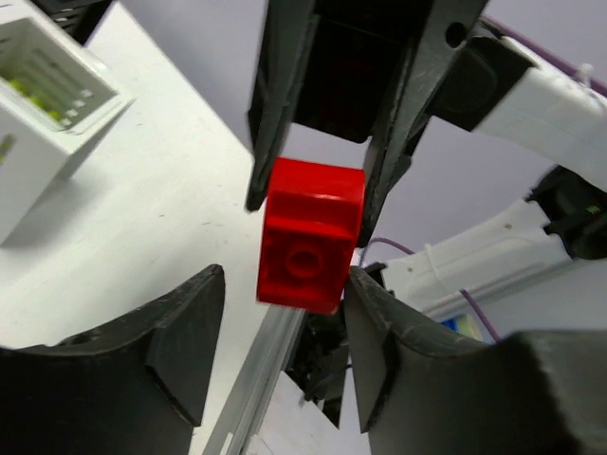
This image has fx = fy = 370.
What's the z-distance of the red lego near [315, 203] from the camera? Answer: 12.3 cm.
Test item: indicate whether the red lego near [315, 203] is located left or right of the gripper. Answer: Right.
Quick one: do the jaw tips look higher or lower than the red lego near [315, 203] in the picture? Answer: Lower.
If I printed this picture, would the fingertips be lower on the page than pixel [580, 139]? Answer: Yes.
